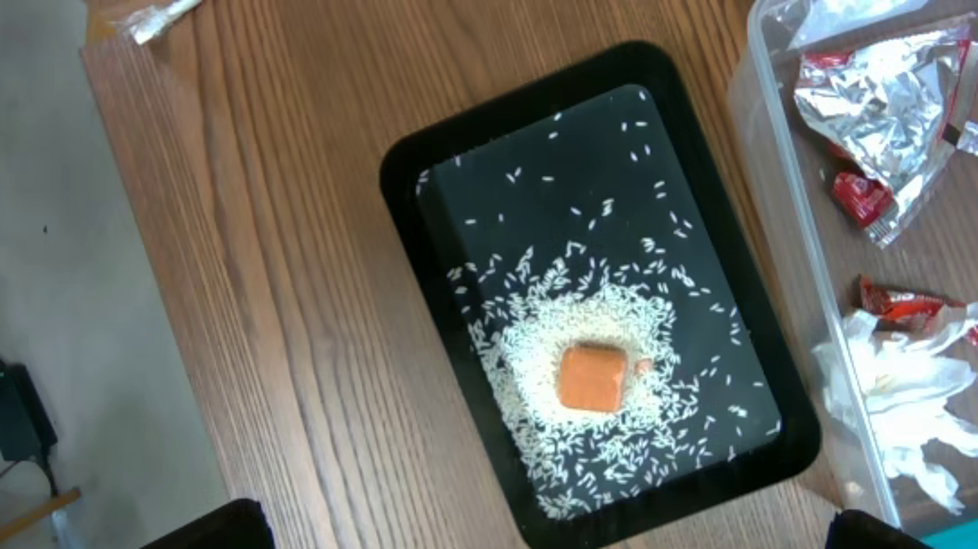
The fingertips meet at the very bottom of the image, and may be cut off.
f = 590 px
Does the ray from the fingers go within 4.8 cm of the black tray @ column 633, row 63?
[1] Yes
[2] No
2
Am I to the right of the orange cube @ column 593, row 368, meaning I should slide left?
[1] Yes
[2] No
2
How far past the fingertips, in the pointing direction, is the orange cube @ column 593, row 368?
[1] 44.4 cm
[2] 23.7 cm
2
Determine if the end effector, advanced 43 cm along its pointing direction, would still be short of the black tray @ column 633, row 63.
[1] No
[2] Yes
1
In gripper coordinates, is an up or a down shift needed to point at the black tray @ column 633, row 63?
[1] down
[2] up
2
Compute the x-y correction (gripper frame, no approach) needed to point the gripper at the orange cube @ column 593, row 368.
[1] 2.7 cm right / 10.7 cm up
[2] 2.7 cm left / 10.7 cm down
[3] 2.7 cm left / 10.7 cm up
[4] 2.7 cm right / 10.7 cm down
4
